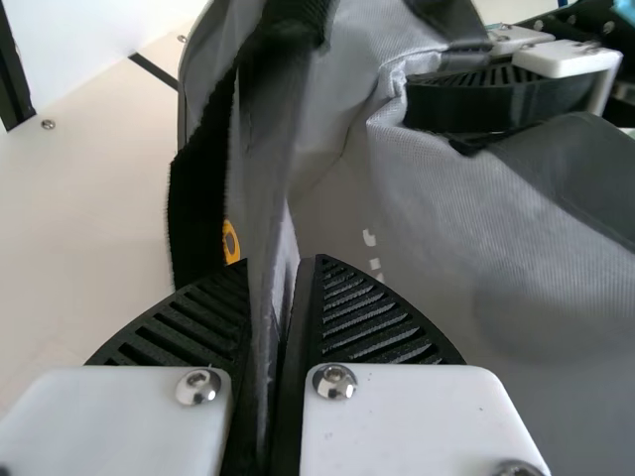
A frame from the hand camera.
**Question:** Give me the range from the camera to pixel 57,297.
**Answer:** About 38.1 centimeters from the camera.

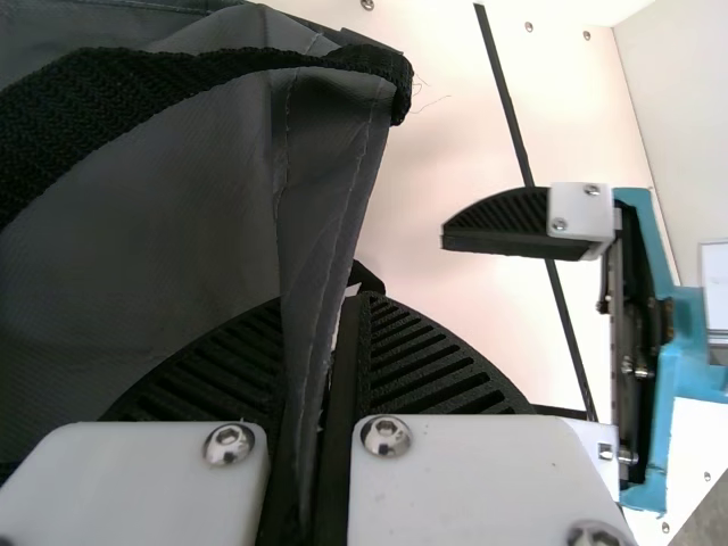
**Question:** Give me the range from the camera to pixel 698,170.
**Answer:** About 61.7 centimeters from the camera.

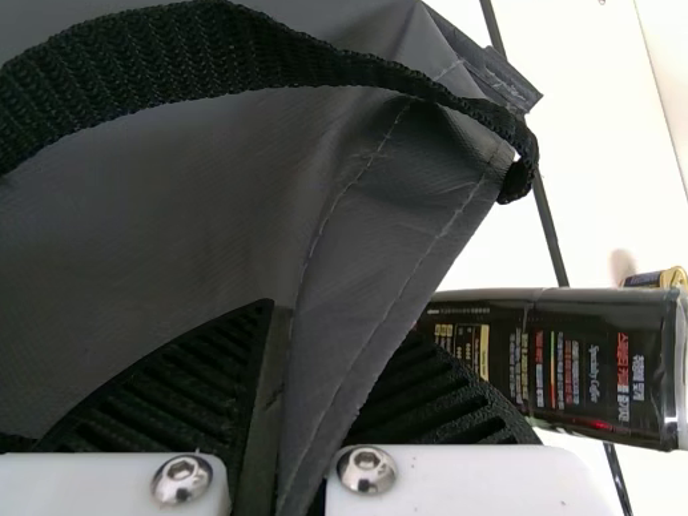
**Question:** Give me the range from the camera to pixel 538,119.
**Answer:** About 53.1 centimeters from the camera.

